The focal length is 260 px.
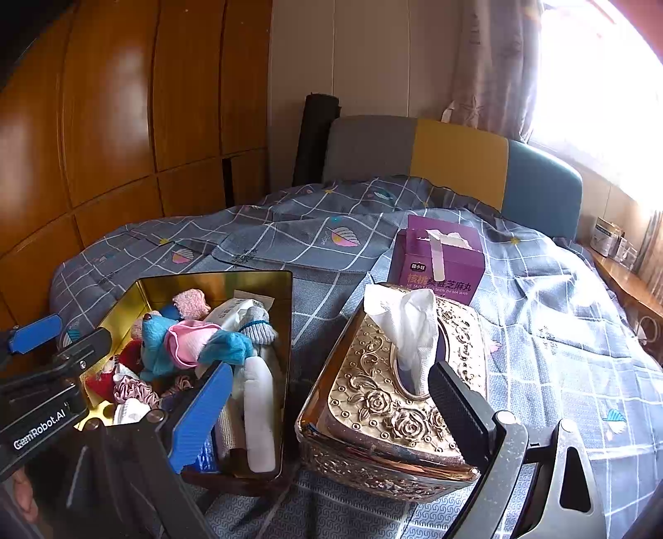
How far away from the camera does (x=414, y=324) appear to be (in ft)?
0.499

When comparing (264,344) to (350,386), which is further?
(264,344)

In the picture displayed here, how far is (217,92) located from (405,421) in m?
1.373

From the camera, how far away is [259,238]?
1.751 ft

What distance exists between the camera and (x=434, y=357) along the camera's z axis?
150 millimetres

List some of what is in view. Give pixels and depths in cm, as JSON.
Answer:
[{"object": "ornate gold tissue box", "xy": [397, 398], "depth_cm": 13.7}, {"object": "grey checked quilt", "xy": [289, 231], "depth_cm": 54.9}, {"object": "purple carton", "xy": [439, 261], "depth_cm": 24.8}, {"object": "tin", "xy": [216, 280], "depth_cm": 35.8}]

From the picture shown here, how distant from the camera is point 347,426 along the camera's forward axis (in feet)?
0.413

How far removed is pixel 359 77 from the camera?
0.943 metres

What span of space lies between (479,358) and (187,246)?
0.599 m

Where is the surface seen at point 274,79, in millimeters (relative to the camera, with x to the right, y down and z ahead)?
(-327, -1237, 1097)

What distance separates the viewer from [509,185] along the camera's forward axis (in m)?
0.722

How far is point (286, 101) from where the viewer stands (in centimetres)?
115.5

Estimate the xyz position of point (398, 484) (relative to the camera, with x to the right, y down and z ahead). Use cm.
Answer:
(4.4, 12.6, 12.4)

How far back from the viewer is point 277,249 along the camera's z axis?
520mm

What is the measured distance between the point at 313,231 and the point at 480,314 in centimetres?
38.0

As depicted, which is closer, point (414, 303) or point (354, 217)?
point (414, 303)

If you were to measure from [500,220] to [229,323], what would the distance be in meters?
0.894

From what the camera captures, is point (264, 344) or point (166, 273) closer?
point (264, 344)
